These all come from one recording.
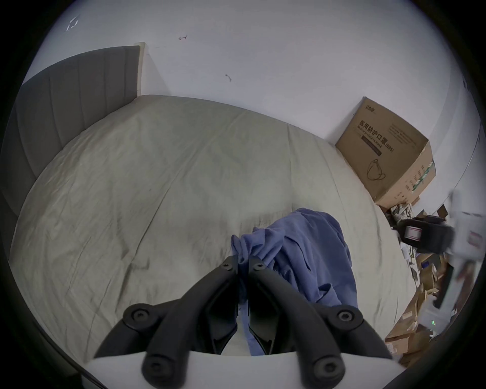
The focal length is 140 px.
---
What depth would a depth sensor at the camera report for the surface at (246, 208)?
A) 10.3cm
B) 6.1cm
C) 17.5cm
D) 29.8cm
D
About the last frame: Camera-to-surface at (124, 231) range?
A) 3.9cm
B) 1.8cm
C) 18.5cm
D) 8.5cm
C
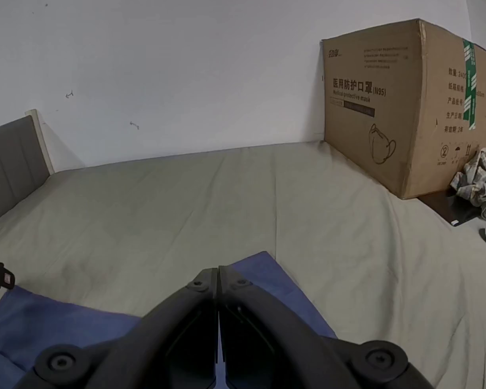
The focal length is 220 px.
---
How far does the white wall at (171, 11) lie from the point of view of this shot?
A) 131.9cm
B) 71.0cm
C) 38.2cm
B
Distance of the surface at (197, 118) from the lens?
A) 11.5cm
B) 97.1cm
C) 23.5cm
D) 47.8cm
B
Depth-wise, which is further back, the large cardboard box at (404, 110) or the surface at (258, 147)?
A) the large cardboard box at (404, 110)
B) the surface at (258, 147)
B
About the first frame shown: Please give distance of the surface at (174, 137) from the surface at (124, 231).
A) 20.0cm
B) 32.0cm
B
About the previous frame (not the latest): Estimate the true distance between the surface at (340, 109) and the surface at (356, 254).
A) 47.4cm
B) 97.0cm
B
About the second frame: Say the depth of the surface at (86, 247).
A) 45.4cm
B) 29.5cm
A
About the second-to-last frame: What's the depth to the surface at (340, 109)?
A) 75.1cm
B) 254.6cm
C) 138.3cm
A
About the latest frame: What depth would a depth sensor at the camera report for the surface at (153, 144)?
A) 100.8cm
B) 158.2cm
A
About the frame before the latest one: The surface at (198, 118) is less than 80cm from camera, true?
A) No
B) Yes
B
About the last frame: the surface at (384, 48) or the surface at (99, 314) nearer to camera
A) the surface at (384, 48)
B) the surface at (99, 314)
B
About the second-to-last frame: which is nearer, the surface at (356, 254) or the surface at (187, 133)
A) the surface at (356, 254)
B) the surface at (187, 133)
A
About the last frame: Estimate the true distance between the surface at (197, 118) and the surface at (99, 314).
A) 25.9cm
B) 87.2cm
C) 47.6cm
B
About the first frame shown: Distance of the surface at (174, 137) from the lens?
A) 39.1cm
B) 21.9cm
A
